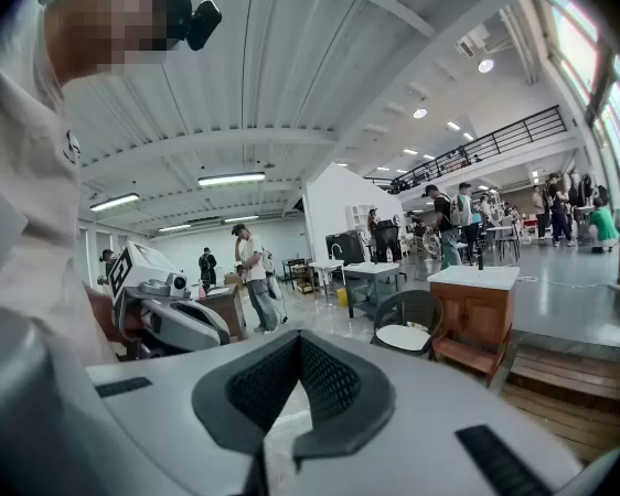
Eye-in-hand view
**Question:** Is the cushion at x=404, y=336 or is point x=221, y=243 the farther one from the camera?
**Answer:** point x=221, y=243

